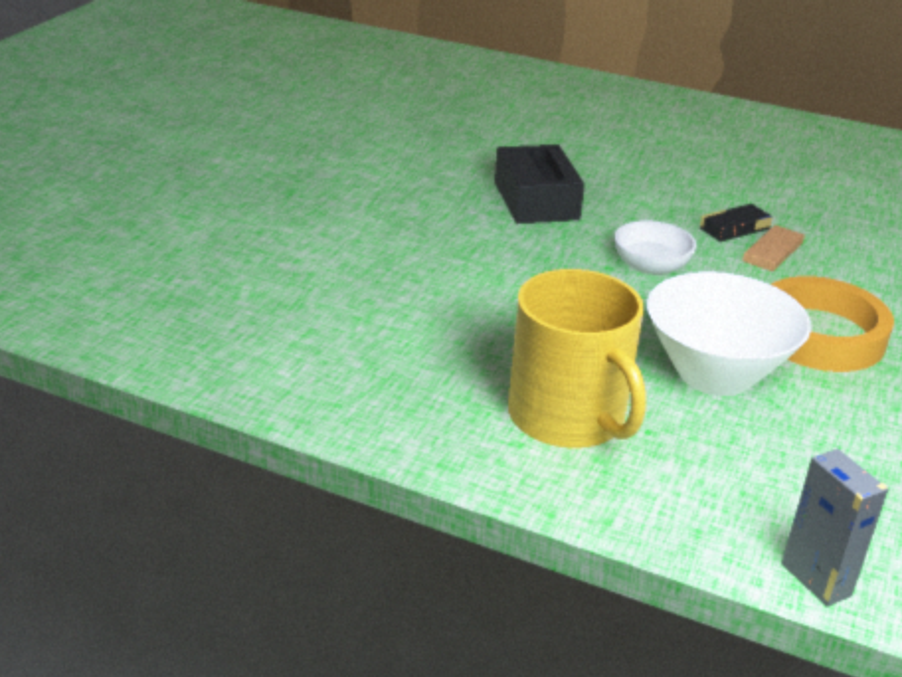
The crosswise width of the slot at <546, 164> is 20 millimetres.
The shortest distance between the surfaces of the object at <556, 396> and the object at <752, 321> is 27 millimetres.
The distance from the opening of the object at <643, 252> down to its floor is 16 millimetres.
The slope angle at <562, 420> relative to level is 90 degrees.
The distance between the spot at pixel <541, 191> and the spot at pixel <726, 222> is 166 millimetres.
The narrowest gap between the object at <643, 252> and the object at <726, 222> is 42 millimetres.
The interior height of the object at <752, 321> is 49 millimetres.
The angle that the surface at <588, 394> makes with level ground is 90 degrees.
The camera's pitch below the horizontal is 34 degrees.
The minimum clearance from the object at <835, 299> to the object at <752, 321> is 17 millimetres.
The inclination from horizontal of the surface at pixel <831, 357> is 90 degrees.
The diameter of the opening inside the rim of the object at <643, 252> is 63 millimetres.
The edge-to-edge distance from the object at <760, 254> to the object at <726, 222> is 6 millimetres.
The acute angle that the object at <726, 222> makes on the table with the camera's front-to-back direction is 59 degrees.
